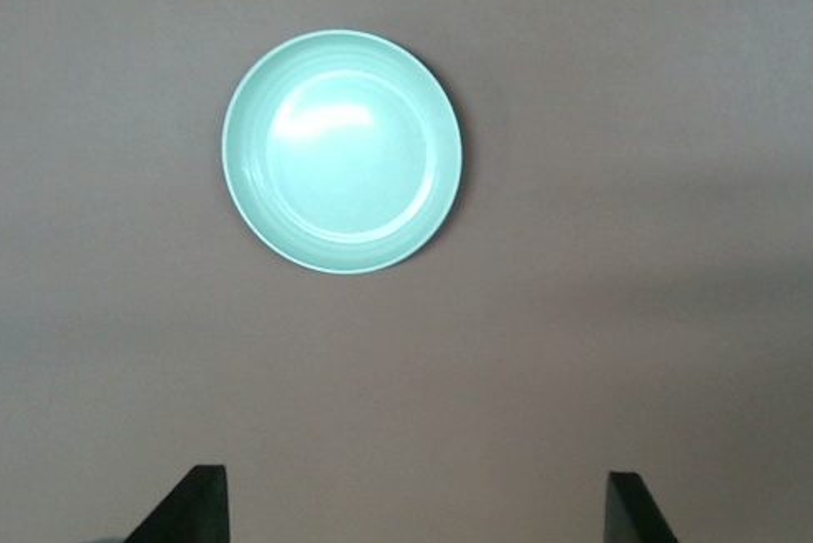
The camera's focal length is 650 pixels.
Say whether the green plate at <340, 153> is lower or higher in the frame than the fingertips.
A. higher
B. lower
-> A
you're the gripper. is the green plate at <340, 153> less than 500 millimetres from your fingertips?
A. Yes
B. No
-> A
